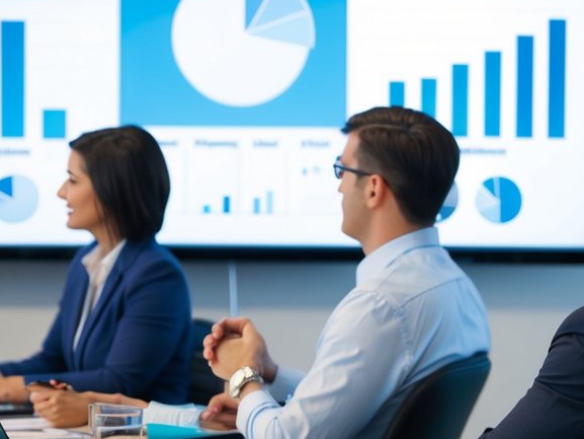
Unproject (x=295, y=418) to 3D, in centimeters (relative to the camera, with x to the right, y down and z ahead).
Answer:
(1, 39, 246)

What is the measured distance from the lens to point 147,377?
350 centimetres

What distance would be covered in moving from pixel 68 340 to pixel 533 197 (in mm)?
1907

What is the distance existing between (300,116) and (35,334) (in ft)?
4.47

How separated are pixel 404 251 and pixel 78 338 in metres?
1.35

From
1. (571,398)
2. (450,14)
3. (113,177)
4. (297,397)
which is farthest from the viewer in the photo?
(450,14)

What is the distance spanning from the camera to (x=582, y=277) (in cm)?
496

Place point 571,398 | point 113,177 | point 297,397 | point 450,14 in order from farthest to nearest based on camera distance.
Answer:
point 450,14 > point 113,177 > point 297,397 > point 571,398

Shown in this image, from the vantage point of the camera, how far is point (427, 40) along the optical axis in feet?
15.8

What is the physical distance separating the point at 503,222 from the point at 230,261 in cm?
107

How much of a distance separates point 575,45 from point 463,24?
436 millimetres

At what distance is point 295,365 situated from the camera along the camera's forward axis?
16.3 ft

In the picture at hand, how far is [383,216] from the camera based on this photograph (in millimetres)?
2833

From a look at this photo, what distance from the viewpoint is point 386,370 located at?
100 inches

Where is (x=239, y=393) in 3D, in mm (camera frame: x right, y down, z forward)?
(-110, 365, 2626)

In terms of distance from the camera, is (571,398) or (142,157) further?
(142,157)

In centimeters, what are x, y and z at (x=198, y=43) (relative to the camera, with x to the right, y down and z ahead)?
(-36, -68, 487)

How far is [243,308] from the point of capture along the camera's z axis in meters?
4.97

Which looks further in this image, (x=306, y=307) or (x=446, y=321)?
(x=306, y=307)

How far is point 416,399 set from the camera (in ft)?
7.93

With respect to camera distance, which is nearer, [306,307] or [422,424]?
[422,424]

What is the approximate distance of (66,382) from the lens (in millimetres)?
3401

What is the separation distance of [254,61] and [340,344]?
250 cm
